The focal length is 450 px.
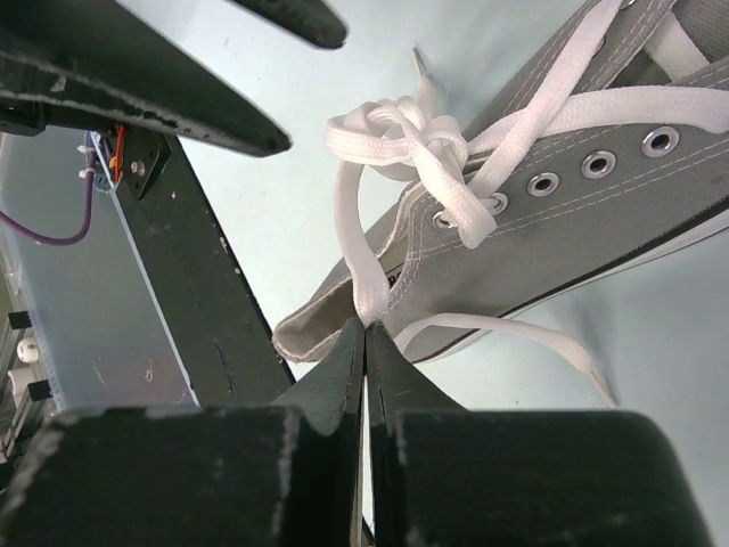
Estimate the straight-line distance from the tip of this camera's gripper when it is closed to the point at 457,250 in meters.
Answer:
0.043

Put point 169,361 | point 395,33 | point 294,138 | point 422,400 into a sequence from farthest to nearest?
point 169,361
point 294,138
point 395,33
point 422,400

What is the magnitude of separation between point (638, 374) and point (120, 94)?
0.648 feet

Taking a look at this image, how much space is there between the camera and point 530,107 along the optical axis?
12.7 cm

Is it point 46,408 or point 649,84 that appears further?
point 46,408

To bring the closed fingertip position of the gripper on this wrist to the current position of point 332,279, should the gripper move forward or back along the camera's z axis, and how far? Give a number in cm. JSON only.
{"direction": "forward", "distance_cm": 5.0}

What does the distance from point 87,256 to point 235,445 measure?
593 millimetres

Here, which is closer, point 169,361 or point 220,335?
point 220,335

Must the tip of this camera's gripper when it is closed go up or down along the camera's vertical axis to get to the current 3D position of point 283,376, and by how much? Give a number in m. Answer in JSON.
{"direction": "down", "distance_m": 0.055}

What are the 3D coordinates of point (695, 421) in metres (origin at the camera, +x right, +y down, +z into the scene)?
(0.124, 0.055, 0.167)

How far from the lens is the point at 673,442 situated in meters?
0.172

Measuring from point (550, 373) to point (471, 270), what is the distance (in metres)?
0.072

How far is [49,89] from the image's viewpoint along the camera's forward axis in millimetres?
89

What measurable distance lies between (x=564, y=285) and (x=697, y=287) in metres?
0.047

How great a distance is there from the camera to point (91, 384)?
21.80 inches

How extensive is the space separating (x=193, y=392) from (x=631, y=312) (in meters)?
0.352

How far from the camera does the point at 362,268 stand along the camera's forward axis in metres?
0.141

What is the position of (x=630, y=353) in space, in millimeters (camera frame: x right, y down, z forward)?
(106, 32, 179)

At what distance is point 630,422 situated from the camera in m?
0.034

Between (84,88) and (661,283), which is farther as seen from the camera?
(661,283)

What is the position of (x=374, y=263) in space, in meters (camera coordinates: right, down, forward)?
(0.002, -0.004, 0.143)

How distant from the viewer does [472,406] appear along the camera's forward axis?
227 millimetres

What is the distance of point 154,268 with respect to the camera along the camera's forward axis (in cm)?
42.0

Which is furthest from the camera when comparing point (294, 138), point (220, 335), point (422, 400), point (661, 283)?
point (220, 335)

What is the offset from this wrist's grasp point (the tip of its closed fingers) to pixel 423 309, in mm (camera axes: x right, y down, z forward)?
(23, -3, 31)

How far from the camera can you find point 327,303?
0.644ft

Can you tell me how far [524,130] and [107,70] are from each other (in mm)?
106
